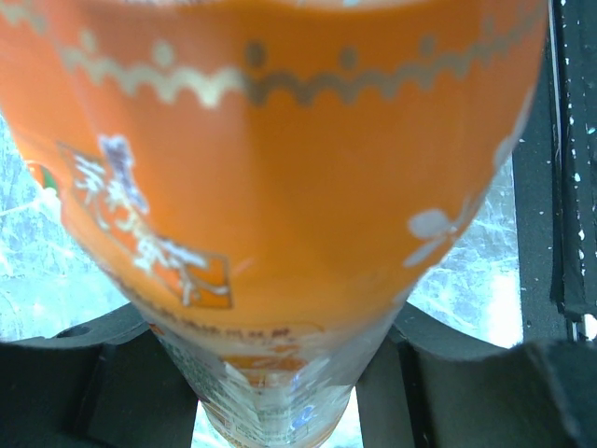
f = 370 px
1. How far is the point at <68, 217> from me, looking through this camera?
0.053 metres
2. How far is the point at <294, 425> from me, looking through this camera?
0.094 metres
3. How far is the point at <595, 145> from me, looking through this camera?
0.241 metres
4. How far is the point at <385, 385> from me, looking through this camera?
0.081 metres
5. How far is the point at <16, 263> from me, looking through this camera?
0.393 metres
